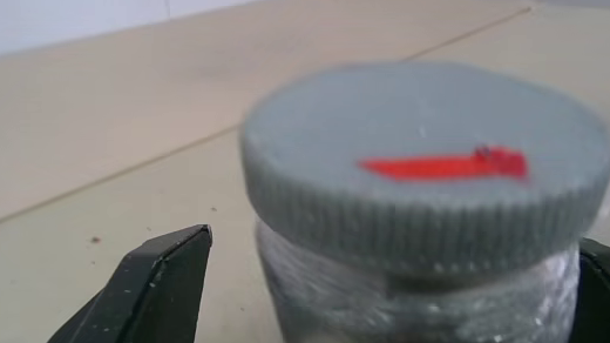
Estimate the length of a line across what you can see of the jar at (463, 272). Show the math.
Actual size ≈ 4.4 cm
Endpoints: (265, 276), (577, 271)
Size in the image = sqrt((577 - 265)^2 + (276 - 271)^2) = 312 px
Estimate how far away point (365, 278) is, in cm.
6.1
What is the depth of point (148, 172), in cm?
27.7
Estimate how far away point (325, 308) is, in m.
0.063
